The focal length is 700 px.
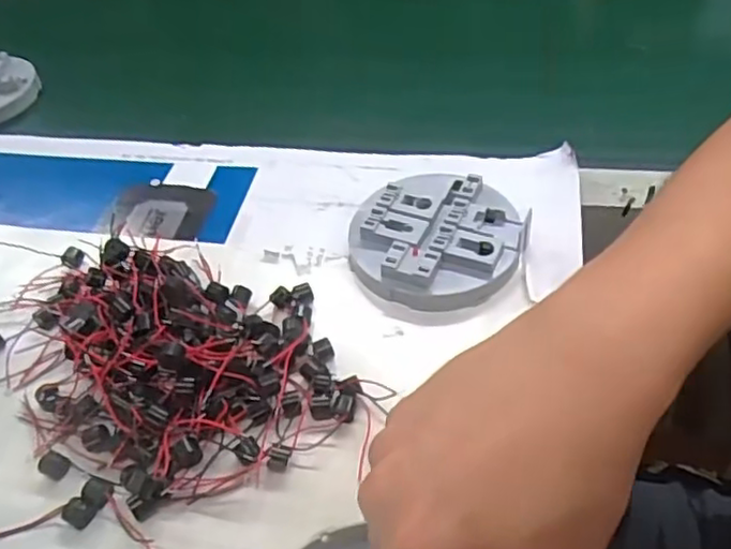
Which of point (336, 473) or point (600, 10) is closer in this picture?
point (336, 473)

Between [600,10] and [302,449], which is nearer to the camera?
[302,449]

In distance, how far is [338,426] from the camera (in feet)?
1.15

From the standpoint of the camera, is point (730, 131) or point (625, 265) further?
point (730, 131)

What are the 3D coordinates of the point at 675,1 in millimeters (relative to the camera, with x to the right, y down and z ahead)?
(343, -301, 770)

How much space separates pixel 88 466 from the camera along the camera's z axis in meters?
0.34

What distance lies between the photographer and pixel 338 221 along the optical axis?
0.45 meters

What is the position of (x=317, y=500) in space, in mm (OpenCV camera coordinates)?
(-22, 105, 324)

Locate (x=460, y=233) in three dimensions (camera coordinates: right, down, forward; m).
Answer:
(0.055, -0.024, 0.407)

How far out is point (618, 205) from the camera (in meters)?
0.45

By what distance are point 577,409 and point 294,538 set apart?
0.15 meters

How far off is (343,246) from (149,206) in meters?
0.14

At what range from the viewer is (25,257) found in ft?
1.45

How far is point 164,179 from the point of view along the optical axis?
1.640 feet

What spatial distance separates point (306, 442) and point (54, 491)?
4.81 inches

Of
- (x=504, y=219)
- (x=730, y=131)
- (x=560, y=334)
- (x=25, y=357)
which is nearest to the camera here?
(x=560, y=334)

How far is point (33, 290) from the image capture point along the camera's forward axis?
1.354 ft

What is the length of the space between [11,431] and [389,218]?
0.24 metres

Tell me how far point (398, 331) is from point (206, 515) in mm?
137

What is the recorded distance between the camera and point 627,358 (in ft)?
0.75

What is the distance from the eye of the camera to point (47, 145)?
54.1 centimetres

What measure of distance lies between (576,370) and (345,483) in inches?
5.74

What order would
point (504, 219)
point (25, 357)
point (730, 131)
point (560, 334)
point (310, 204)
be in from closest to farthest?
1. point (560, 334)
2. point (730, 131)
3. point (25, 357)
4. point (504, 219)
5. point (310, 204)
